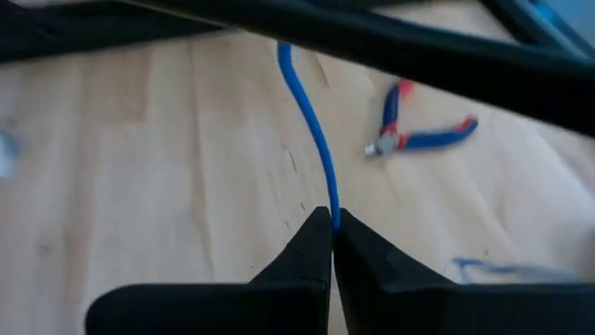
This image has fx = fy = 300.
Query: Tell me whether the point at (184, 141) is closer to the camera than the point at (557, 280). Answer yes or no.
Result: no
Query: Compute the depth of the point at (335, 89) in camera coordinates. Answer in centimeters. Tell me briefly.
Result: 30.1 cm from the camera.
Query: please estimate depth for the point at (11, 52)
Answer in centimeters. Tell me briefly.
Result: 31.1 cm, roughly.
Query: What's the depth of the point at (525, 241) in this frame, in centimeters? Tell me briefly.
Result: The depth is 22.4 cm.
